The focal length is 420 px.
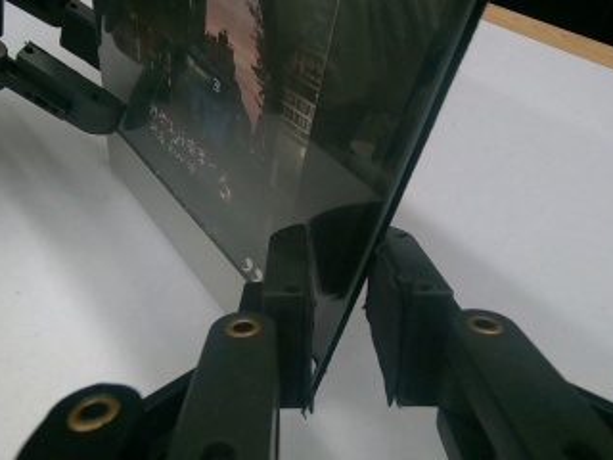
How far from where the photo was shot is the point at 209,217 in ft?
0.468

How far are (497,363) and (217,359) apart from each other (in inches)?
1.63

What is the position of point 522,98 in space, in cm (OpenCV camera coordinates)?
(14.0, -8.5, 27.1)

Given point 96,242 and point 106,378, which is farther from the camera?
point 96,242

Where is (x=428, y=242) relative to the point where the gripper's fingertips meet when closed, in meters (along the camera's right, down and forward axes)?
(0.047, -0.003, 0.076)

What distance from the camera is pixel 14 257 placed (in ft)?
0.569

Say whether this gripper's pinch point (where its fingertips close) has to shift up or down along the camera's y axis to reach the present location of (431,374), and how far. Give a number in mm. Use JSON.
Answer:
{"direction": "down", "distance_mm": 18}

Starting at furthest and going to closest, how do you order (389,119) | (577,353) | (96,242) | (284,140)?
(96,242), (577,353), (284,140), (389,119)

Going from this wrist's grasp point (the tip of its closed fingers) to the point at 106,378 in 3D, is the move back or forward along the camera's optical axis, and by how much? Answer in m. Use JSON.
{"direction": "forward", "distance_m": 0.030}

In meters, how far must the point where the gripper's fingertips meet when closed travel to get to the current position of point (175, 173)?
0.080

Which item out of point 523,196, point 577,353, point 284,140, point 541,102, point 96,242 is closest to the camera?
point 284,140

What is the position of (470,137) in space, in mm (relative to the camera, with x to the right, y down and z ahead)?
(95, -54, 241)

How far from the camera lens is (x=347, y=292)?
0.089 meters

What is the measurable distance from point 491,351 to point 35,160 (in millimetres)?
234

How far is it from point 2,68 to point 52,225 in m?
0.068

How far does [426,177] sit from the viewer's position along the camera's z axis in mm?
216

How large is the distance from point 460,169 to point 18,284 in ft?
0.701

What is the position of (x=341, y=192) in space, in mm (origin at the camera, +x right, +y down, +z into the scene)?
(7, -7, 82)

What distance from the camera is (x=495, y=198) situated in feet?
0.685

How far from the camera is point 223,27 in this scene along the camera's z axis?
0.094 m

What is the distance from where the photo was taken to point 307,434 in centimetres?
13.4

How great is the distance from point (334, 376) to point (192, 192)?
8.3cm

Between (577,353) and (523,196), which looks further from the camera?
(523,196)

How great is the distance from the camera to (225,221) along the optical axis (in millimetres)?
131

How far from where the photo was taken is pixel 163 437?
0.061 metres

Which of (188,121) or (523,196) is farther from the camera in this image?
(523,196)

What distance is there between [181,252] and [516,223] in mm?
155
